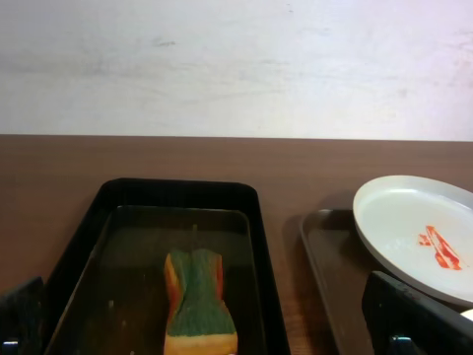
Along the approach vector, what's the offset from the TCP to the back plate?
230 millimeters
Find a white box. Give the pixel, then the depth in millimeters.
This photo doesn't show any white box.
